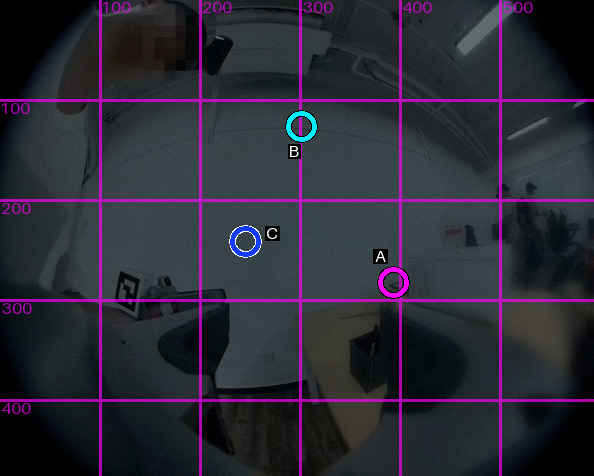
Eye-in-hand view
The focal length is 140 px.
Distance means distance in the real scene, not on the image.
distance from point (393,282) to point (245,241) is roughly 122.9cm
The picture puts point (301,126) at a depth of 103.2cm.
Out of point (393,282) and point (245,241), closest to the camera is point (245,241).
